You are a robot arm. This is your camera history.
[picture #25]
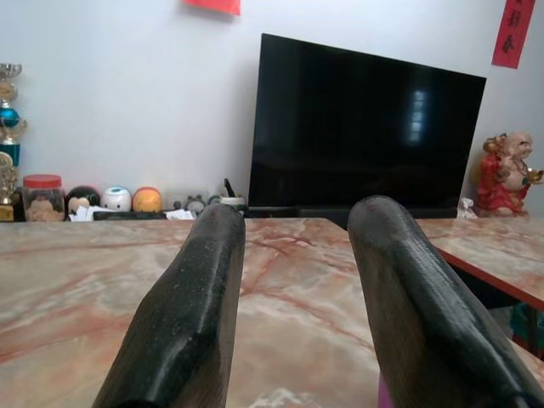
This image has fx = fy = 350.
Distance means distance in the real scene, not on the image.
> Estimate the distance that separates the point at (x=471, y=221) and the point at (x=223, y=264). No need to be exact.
~1174 millimeters.
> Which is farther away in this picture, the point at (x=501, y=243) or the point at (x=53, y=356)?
The point at (x=501, y=243).
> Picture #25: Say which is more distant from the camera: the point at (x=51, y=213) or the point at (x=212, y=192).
The point at (x=212, y=192).
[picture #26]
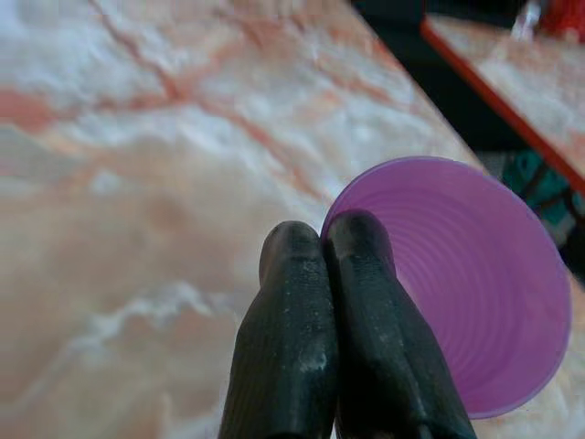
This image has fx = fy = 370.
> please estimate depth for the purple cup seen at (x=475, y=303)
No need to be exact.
~135 millimeters.
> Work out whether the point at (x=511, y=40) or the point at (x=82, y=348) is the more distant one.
The point at (x=511, y=40).
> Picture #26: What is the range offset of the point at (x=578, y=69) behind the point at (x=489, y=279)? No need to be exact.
~683 millimeters.
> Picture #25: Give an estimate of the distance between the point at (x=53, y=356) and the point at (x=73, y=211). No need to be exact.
~910 millimeters.
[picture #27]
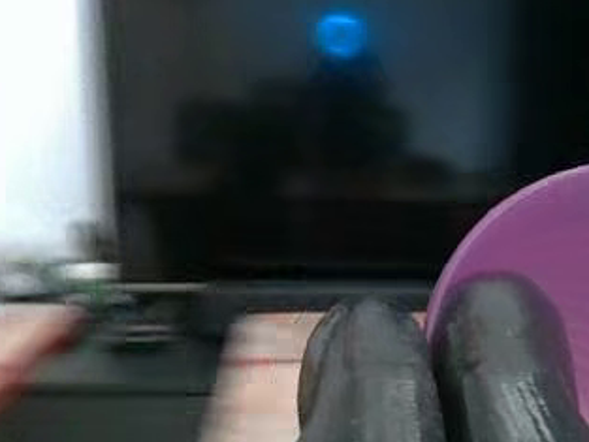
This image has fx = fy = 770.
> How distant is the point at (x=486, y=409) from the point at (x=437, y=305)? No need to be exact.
~35 millimeters.
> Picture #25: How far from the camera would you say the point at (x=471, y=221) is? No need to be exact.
~1061 millimeters.
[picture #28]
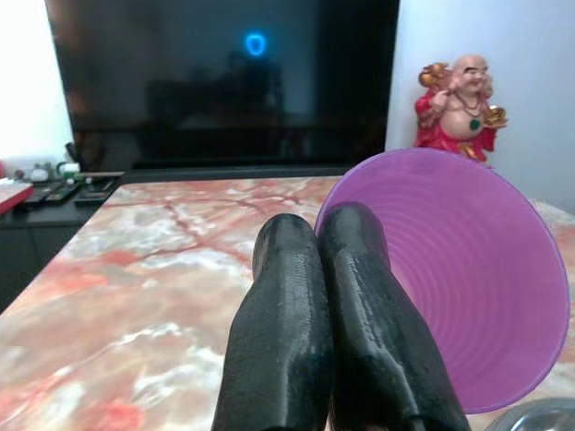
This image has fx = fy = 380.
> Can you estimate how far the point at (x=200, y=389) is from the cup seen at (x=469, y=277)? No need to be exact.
~252 millimeters.
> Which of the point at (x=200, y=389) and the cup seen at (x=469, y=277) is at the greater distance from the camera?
The point at (x=200, y=389).
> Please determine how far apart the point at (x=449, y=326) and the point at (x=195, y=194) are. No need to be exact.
~704 millimeters.
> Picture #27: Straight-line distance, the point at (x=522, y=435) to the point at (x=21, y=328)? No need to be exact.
~874 millimeters.
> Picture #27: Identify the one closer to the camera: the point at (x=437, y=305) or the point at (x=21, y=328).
The point at (x=437, y=305).
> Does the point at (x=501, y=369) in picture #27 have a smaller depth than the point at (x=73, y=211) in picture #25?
Yes.
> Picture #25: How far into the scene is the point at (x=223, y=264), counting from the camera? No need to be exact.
~70 millimeters.
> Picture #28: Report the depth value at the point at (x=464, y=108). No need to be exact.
~1273 millimeters.
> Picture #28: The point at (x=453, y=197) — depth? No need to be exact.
~133 millimeters.
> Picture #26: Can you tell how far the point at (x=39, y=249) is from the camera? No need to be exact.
~195 millimeters.
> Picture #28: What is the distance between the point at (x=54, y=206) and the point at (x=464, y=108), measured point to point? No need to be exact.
~1386 millimeters.
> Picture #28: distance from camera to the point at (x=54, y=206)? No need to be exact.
~1118 millimeters.
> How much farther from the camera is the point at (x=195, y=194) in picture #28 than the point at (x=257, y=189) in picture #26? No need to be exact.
517 millimeters.
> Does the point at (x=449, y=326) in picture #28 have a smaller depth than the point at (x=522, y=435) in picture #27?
No.
